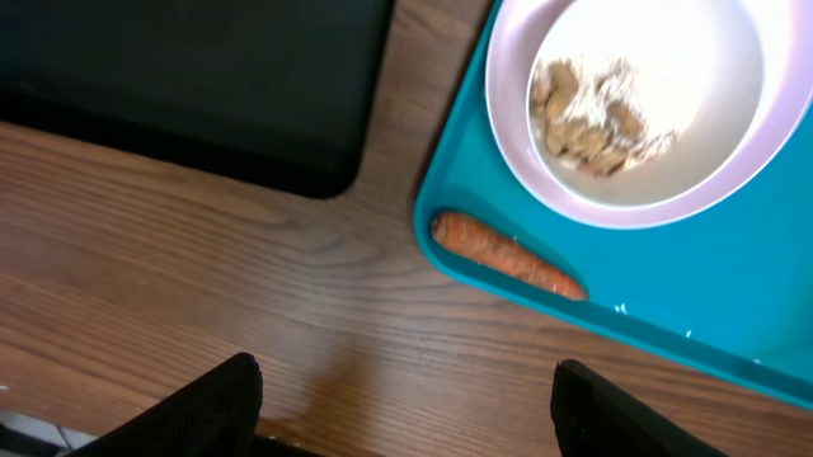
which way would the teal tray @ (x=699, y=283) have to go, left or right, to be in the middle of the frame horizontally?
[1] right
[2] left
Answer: 2
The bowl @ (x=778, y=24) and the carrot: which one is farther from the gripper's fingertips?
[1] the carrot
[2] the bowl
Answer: 2
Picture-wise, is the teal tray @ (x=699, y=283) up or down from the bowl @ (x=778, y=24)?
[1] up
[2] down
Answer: 2
